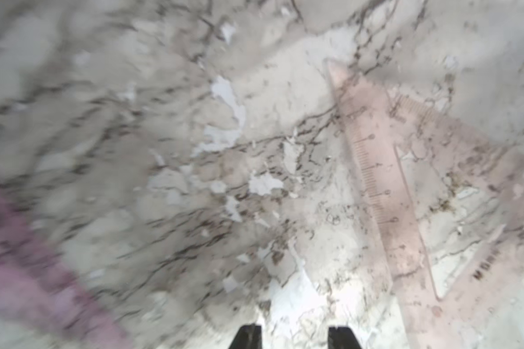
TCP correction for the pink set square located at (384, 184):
right by 0.04m; up by 0.02m
